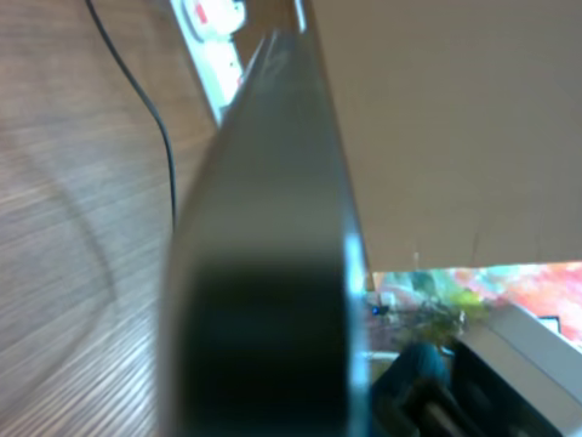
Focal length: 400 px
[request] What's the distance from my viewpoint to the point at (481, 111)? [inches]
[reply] 25.8 inches.
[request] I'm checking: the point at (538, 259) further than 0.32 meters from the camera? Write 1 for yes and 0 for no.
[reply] 1
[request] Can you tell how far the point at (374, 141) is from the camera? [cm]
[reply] 74.8 centimeters.
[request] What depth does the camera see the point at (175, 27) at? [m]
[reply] 0.415 meters.
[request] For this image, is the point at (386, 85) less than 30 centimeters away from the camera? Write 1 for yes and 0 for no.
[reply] 0
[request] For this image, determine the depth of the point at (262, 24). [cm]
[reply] 57.1 centimeters.
